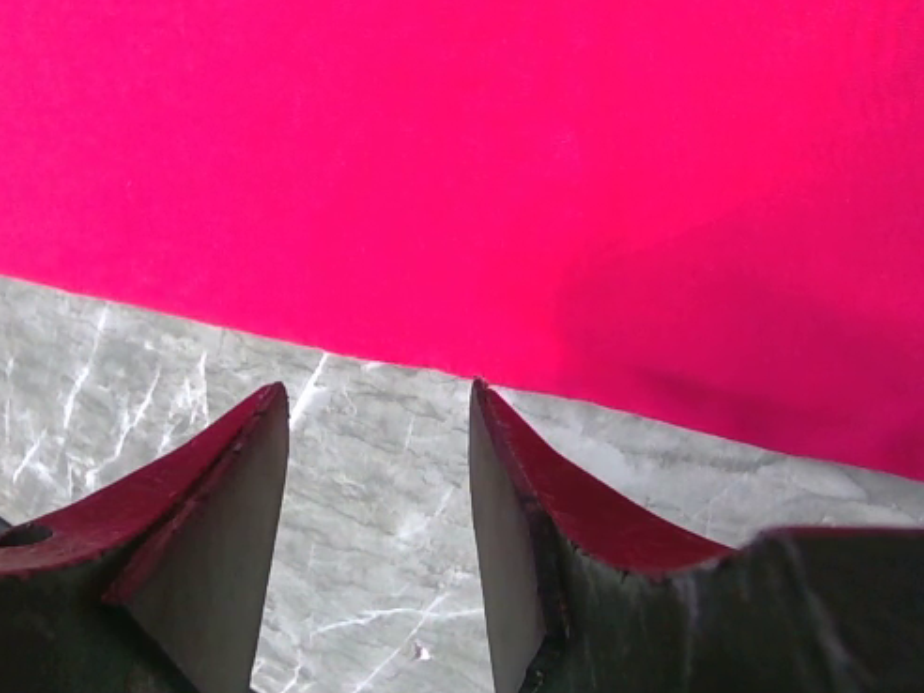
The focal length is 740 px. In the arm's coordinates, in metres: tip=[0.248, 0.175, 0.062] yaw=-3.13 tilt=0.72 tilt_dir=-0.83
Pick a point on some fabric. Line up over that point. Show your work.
Fabric: pixel (615, 136)
Going straight down, the gripper lands at: (481, 324)
Gap right in the image ~ 0.030 m
Gap up in the image ~ 0.050 m
Image right, in the arm's axes = (cos(yaw), sin(yaw)) = (cos(-3.13), sin(-3.13)) = (-1.000, -0.012)
Image up, in the arm's axes = (-sin(yaw), cos(yaw)) = (0.012, -1.000)
Move = gap right * image right + gap up * image up = 0.030 * (-1.000, -0.012) + 0.050 * (0.012, -1.000) = (-0.029, -0.050) m
Goal = tip + move = (0.248, 0.175) + (-0.029, -0.050) = (0.219, 0.125) m
Length of the move = sqrt((-0.029)**2 + (-0.050)**2) = 0.058 m
Lined up before the move (within 0.02 m)? 0.058 >= 0.02, so no
